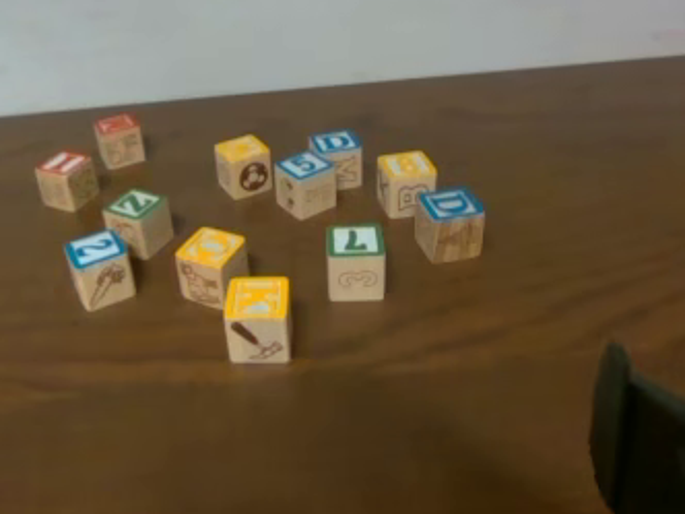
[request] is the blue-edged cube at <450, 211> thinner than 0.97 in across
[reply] no
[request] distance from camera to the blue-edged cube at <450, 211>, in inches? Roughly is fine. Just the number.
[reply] 15
